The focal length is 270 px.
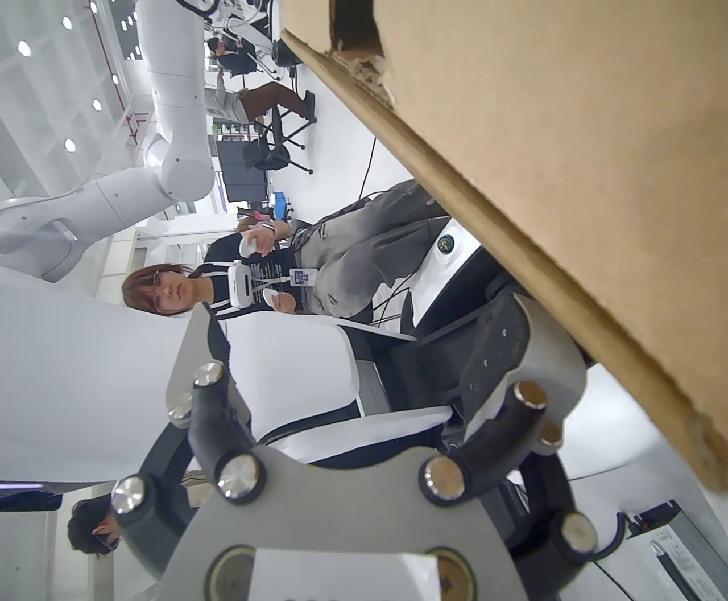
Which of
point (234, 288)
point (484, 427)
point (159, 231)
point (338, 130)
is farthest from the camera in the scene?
point (159, 231)

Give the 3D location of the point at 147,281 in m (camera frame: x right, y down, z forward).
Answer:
(-0.753, -0.035, 0.957)

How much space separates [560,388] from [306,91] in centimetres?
341.6

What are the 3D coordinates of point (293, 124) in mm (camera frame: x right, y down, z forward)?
(-718, -1924, 3068)

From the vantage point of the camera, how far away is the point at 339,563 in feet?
0.145

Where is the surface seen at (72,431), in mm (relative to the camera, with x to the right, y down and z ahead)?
(-292, 145, 256)

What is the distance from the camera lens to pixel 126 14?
13.099 feet

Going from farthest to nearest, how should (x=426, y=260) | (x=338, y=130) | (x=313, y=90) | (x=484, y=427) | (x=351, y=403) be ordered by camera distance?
(x=313, y=90) → (x=338, y=130) → (x=426, y=260) → (x=351, y=403) → (x=484, y=427)

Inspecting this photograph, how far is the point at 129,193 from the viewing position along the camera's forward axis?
457 millimetres

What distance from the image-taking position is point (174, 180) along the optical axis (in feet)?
1.555

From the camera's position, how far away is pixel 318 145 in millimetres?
2712

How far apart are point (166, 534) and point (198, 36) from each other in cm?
54.7

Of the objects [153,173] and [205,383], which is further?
[153,173]

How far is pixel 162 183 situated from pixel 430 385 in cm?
74.7

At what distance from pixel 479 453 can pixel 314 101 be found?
3256 mm

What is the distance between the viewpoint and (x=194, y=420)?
0.071 m

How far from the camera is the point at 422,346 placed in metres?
0.751

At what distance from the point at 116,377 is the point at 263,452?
0.349 meters

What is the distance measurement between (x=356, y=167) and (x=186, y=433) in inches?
83.99

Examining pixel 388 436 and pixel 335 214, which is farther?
pixel 335 214

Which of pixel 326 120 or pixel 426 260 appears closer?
pixel 426 260

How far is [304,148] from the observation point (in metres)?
3.166

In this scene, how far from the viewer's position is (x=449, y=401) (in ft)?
2.277
